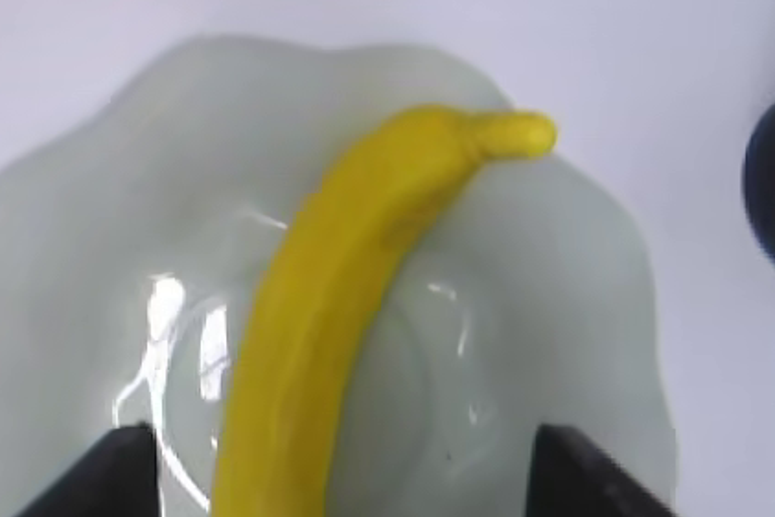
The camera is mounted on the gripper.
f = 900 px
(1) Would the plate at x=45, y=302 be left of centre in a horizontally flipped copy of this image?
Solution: No
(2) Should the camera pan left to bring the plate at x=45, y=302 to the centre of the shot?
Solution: Yes
